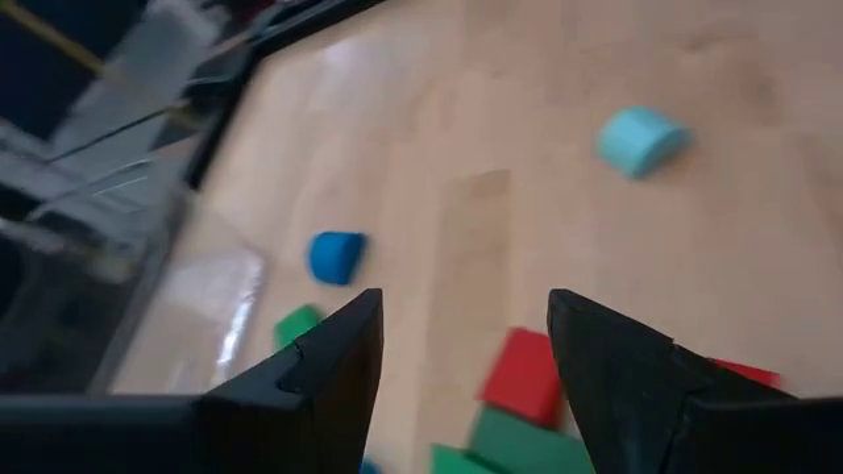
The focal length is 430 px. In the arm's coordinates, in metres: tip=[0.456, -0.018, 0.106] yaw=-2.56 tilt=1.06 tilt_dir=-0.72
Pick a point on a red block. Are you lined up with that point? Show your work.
Red block: pixel (527, 375)
Going straight down, the gripper lands at: (543, 404)
Error right in the image ≈ -0.006 m
Error up in the image ≈ 0.013 m
Image right, in the arm's axes = (cos(yaw), sin(yaw)) = (cos(-2.56), sin(-2.56)) = (-0.836, -0.549)
Image up, in the arm's axes = (-sin(yaw), cos(yaw)) = (0.549, -0.836)
Move = error right × image right + error up × image up = -0.006 × (-0.836, -0.549) + 0.013 × (0.549, -0.836) = (0.012, -0.008) m
Target = tip + move = (0.456, -0.018) + (0.012, -0.008) = (0.468, -0.026) m
Distance to move = √(0.012² + (-0.008)²) = 0.014 m
Lined up (within 0.02 m)? 0.014 < 0.02, so yes
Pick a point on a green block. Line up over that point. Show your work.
Green block: pixel (507, 441)
Going straight down, the gripper lands at: (543, 404)
Error right in the image ≈ -0.019 m
Error up in the image ≈ -0.010 m
Image right, in the arm's axes = (cos(yaw), sin(yaw)) = (cos(-2.56), sin(-2.56)) = (-0.836, -0.549)
Image up, in the arm's axes = (-sin(yaw), cos(yaw)) = (0.549, -0.836)
Move = error right × image right + error up × image up = -0.019 × (-0.836, -0.549) + (-0.010) × (0.549, -0.836) = (0.010, 0.019) m
Target = tip + move = (0.456, -0.018) + (0.010, 0.019) = (0.466, 0.001) m
Distance to move = √(0.010² + 0.019²) = 0.021 m
Already lined up (within 0.02 m)? 0.021 ≥ 0.02, so no
